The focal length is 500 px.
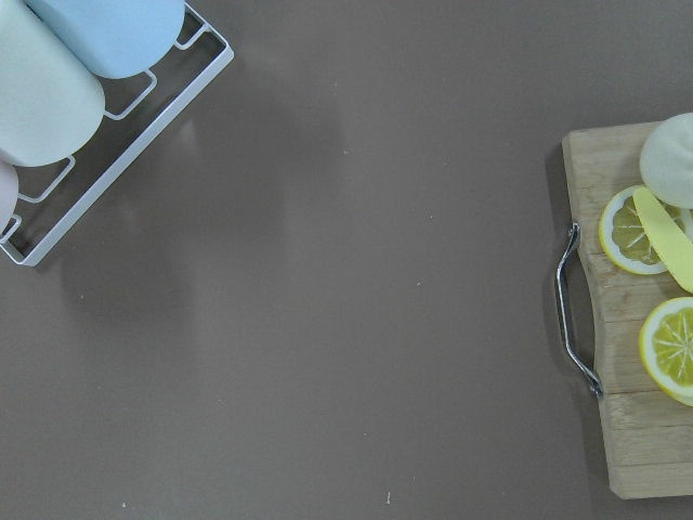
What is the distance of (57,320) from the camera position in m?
0.377

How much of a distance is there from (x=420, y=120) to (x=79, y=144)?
0.226 meters

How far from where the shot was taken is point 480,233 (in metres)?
0.354

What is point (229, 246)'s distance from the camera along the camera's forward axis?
37.1cm

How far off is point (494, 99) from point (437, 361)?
0.628ft

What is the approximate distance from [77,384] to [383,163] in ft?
0.910

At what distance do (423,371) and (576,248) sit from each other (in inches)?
5.26

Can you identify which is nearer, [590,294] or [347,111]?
[590,294]

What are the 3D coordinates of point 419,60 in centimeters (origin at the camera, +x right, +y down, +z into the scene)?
(5.4, -15.0, 37.2)

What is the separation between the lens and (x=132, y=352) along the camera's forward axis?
369mm

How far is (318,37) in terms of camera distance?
1.252 feet

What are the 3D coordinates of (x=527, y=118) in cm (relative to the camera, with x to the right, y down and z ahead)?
(12.9, -10.3, 35.9)

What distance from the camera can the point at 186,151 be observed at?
38.2cm

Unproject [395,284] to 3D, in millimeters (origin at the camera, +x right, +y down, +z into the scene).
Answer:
(34, 15, 356)

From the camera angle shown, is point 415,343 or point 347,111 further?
point 347,111

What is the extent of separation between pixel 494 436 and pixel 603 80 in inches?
10.25

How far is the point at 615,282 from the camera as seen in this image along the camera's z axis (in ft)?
1.064

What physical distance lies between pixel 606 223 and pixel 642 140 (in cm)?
6.3

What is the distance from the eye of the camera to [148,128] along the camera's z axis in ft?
1.235

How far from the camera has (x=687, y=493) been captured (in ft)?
1.015
